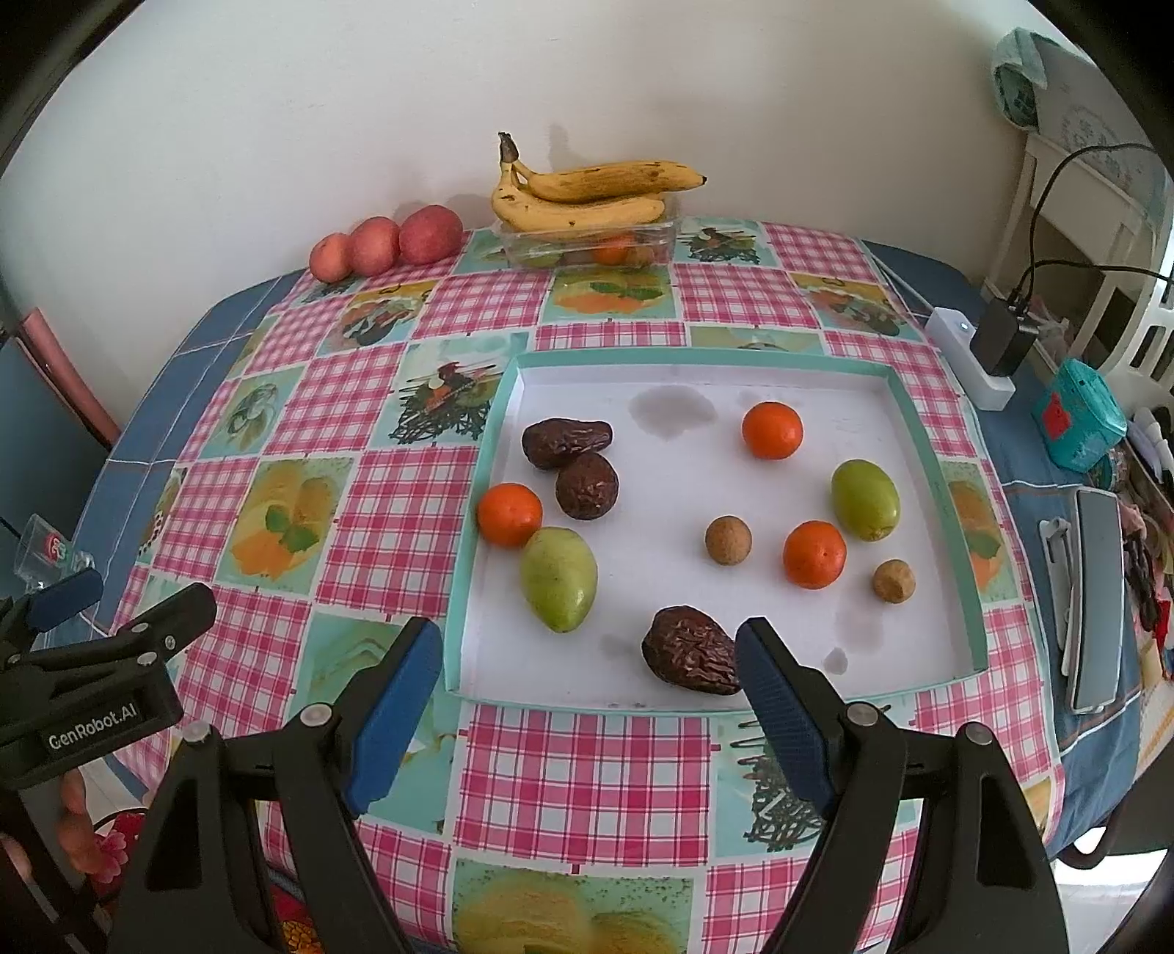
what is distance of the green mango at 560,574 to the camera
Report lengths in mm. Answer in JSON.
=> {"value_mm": 209}
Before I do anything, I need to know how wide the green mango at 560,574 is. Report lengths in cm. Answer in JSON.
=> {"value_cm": 3.6}
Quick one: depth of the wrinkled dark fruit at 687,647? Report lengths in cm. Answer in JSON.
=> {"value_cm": 18.9}
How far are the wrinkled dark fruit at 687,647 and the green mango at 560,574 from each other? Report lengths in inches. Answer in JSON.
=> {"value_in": 2.6}
